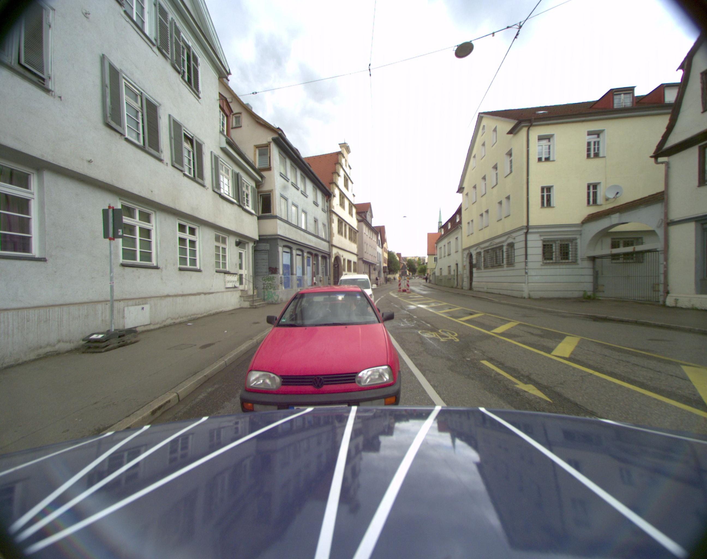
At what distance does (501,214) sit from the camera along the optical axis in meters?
18.7

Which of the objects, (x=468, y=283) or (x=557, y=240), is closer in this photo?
(x=557, y=240)

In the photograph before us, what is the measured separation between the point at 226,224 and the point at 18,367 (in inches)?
293

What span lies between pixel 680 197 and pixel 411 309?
38.4 feet

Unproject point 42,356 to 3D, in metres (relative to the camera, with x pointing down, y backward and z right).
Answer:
(1.35, -4.48, -5.65)

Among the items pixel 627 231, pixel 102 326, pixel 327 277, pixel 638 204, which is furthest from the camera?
pixel 327 277

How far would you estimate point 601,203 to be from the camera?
14.8 metres

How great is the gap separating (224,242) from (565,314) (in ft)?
50.0

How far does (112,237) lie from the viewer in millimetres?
5135

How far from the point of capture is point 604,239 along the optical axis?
49.2 feet

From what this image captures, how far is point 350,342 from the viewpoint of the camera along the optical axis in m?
3.03

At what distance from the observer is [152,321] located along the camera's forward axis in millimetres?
6918

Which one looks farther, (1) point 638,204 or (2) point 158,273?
(1) point 638,204

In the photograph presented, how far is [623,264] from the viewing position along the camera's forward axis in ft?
48.7

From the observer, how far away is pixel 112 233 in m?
5.14

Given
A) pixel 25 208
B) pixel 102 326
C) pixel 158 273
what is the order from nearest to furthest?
1. pixel 25 208
2. pixel 102 326
3. pixel 158 273

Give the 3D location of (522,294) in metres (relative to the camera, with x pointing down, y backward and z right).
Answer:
(0.80, -15.69, 10.60)

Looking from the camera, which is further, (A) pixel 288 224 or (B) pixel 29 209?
(A) pixel 288 224

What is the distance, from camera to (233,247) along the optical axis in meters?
11.6

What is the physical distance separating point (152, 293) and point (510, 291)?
1940 centimetres

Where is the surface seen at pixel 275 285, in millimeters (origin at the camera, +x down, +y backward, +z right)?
(210, -14233, -4535)

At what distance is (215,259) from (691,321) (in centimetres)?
1731

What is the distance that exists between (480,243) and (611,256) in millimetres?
8687
